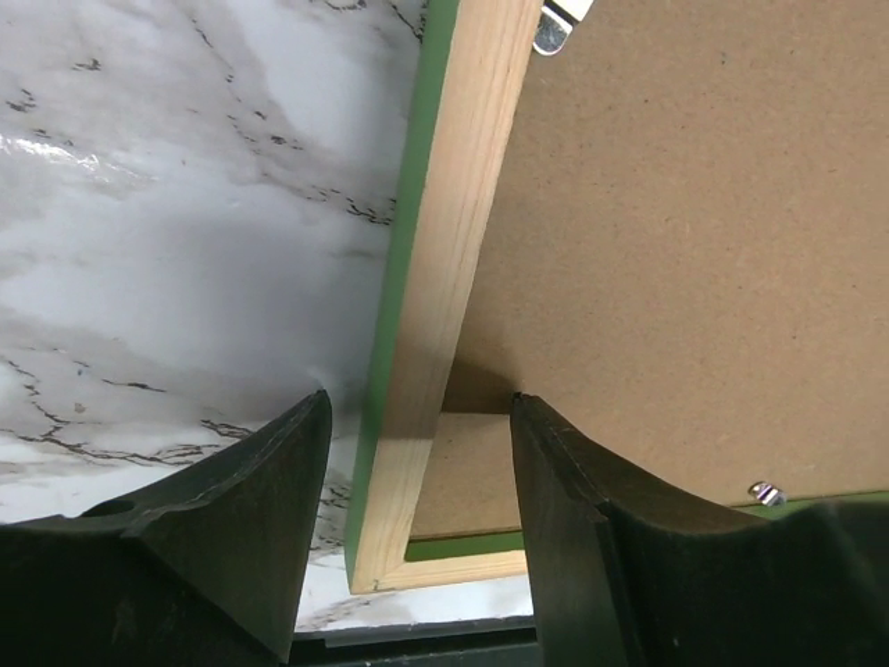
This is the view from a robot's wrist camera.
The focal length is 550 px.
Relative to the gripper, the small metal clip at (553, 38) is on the right.
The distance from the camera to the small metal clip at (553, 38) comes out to 0.112m.
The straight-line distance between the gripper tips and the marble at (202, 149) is 0.082m.
